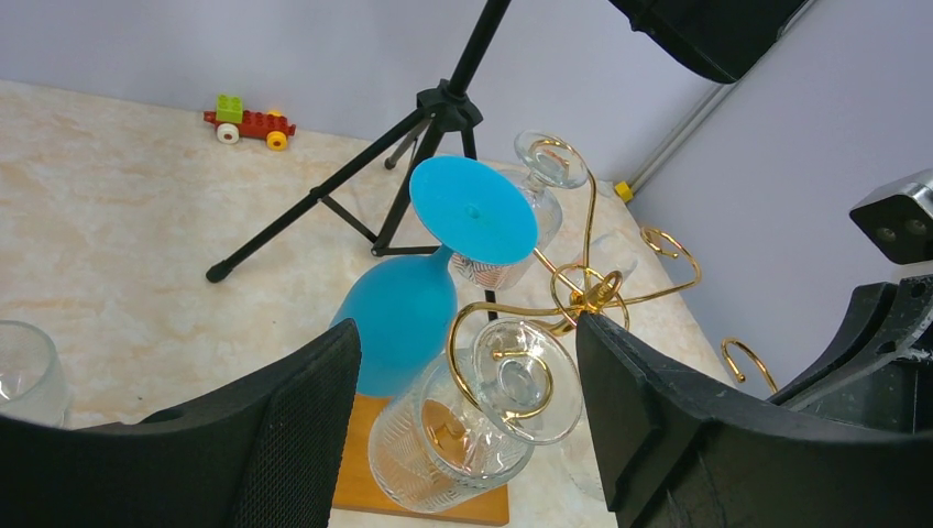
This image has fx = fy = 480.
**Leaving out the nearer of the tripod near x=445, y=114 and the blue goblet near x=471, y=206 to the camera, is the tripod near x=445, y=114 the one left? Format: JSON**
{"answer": "yes"}

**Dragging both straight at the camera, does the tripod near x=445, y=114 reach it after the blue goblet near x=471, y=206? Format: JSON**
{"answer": "yes"}

